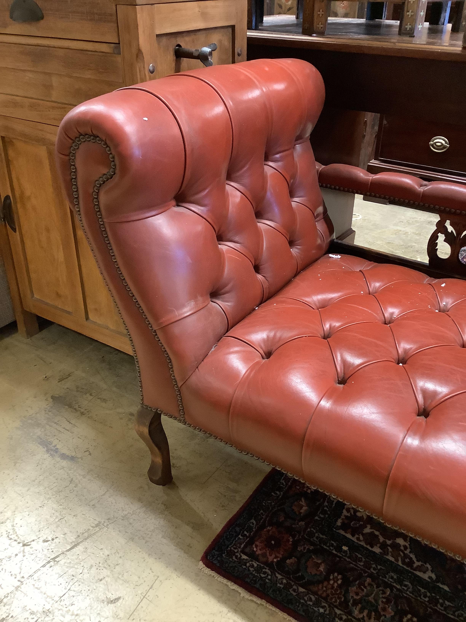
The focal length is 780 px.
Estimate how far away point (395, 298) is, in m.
1.697
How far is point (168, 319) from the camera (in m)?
1.480
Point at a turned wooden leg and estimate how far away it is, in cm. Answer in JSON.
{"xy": [155, 445], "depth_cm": 172.9}
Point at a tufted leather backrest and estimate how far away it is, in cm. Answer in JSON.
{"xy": [196, 203], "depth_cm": 153.2}
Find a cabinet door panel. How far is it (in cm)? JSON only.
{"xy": [41, 226], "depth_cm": 208.2}
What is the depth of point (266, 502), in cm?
176.4
